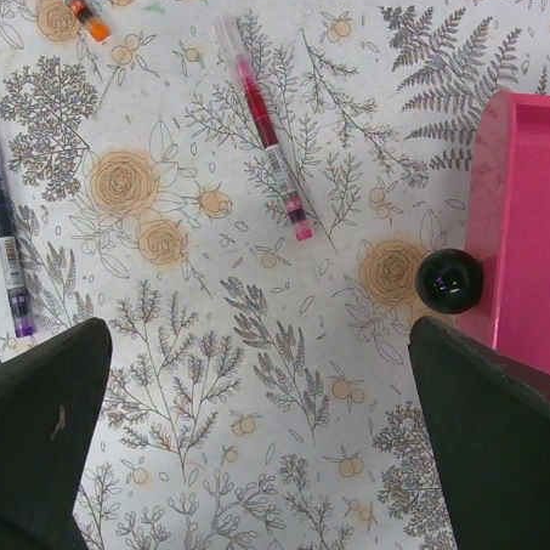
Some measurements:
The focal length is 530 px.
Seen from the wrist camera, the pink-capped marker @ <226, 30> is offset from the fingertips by 0.8 inches to the left.
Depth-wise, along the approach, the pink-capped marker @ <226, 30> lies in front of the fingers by 8.8 inches.
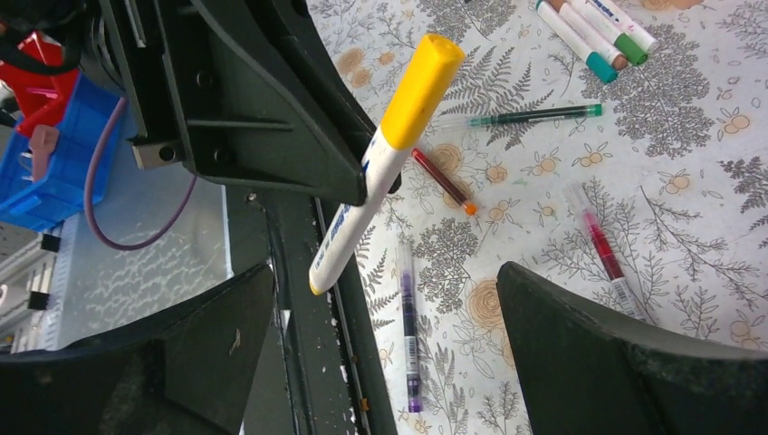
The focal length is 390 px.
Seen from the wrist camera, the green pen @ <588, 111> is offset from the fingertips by 6.7 inches to the right.
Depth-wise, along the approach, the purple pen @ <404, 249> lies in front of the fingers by 5.1 inches.
